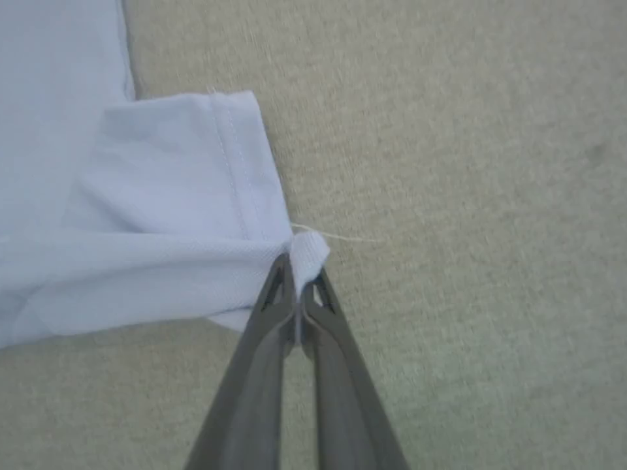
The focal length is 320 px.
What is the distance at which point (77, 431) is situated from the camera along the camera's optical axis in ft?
0.434

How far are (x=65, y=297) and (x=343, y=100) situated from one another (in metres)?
0.156

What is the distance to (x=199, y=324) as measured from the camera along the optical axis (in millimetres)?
137

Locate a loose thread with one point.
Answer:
(337, 237)

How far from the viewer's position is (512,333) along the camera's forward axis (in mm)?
133

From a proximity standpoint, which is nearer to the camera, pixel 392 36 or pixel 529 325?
pixel 529 325

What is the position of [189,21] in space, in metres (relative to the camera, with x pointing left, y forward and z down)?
(0.068, 0.168, -0.117)

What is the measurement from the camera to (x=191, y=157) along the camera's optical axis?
0.463 ft

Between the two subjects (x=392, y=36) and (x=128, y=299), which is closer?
(x=128, y=299)

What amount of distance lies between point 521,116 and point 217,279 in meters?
0.147

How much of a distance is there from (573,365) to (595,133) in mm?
96

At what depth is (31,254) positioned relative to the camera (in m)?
0.132

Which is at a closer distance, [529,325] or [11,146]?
[529,325]

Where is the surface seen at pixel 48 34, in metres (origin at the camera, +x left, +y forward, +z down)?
(0.147, 0.160, -0.112)

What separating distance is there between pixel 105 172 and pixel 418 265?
0.148 metres

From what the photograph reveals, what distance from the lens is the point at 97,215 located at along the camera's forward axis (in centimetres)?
14.1

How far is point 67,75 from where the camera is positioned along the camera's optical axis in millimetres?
157

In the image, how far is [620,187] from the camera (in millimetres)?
138
